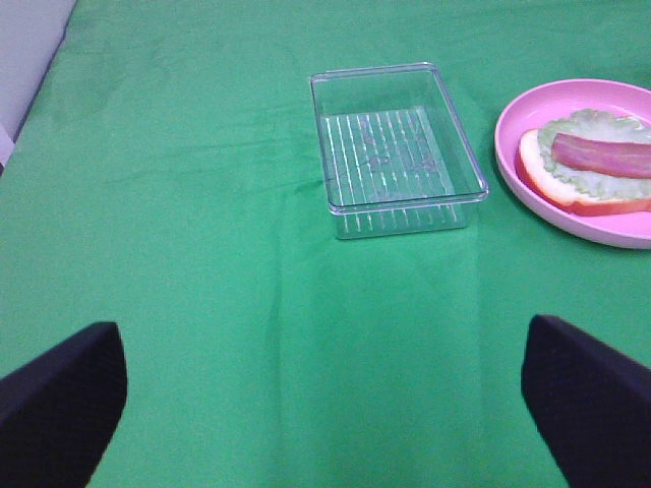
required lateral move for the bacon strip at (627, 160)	right
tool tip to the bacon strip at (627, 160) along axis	0.34 meters
